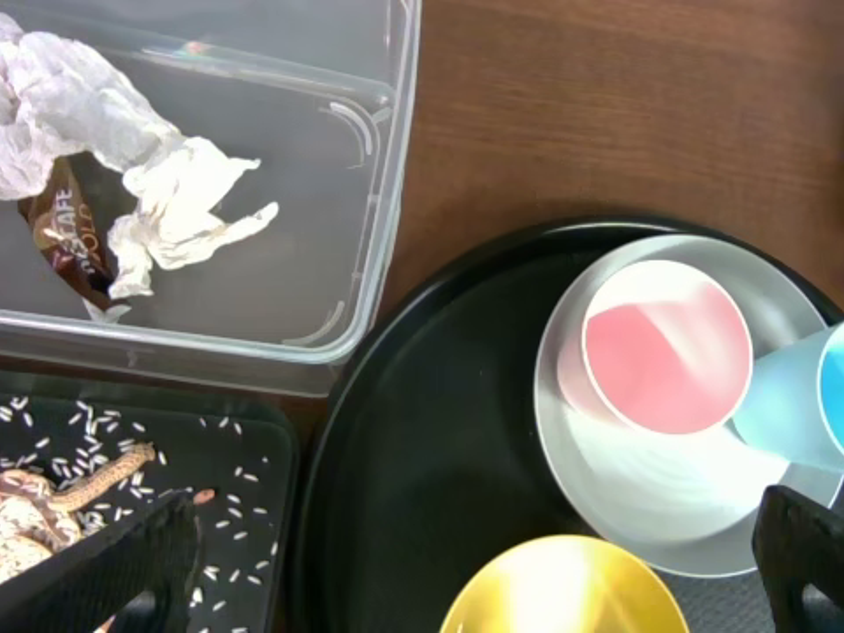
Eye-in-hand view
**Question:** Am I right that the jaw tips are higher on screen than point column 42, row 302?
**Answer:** no

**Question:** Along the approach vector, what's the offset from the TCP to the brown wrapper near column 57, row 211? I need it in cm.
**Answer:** 19.6

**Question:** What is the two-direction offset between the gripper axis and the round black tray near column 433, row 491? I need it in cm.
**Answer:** left 2.6 / down 14.3

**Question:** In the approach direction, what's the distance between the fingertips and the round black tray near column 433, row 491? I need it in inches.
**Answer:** 6.3

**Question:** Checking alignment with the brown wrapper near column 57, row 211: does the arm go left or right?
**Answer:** left

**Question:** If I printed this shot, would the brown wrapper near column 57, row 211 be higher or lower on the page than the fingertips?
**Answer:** higher

